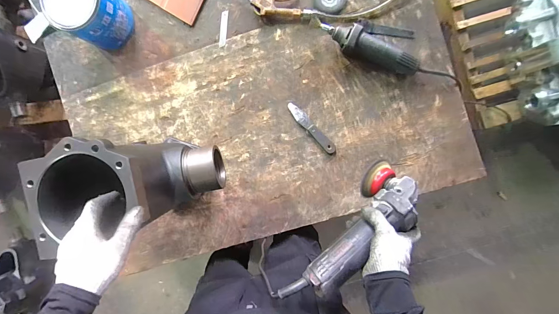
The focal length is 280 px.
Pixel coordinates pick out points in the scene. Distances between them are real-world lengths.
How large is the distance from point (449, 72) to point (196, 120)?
74.0cm

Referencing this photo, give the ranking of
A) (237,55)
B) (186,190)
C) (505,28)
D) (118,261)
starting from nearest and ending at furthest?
(118,261)
(186,190)
(237,55)
(505,28)

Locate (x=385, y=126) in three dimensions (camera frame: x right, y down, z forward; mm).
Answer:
(300, -89, 838)

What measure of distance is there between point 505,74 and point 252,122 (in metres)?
1.237

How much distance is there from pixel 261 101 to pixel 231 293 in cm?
50.3

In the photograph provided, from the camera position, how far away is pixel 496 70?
138.6 cm

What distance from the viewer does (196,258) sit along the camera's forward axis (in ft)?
4.633

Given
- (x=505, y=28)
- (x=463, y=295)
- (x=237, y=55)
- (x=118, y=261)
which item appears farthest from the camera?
(x=463, y=295)

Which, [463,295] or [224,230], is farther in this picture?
[463,295]

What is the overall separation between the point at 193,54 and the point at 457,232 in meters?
1.420

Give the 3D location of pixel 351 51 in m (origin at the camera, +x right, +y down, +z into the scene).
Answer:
(0.189, -0.282, 0.772)

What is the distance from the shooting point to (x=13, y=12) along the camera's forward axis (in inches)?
40.75

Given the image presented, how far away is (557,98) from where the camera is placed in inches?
51.57

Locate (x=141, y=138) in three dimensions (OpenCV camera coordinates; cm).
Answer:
(-42.1, -5.7, 83.0)

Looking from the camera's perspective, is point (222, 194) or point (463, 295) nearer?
point (222, 194)

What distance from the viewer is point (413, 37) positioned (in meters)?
0.835

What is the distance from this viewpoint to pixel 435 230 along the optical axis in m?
1.456

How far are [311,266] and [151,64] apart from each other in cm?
71.2

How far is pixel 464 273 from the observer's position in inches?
56.72

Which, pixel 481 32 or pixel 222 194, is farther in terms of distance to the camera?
pixel 481 32

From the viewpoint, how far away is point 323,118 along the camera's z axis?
2.714 feet

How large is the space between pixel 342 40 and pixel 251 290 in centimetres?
65.7

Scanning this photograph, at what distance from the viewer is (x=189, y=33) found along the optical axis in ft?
2.656
